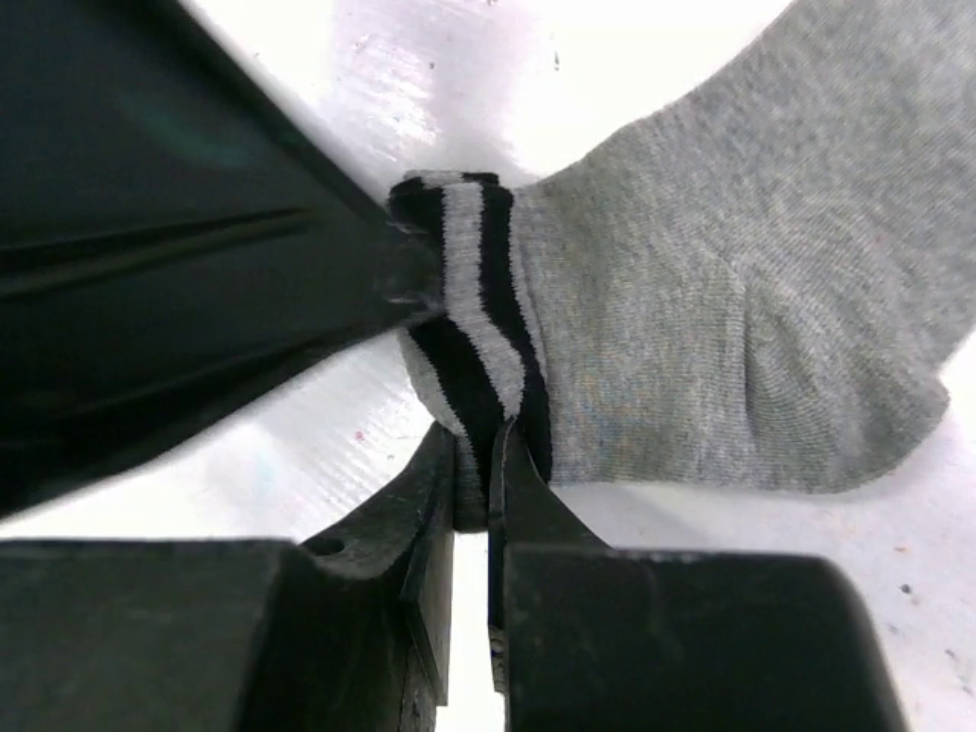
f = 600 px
A curtain drawn across the picture starting from the left side would cover which first, the striped cuff near <479, 374> or the sock near <729, 301>?
Answer: the striped cuff
If a spotlight crossed the photo starting at the right edge, would it light the sock near <729, 301> before or after lighting the centre?
Answer: before
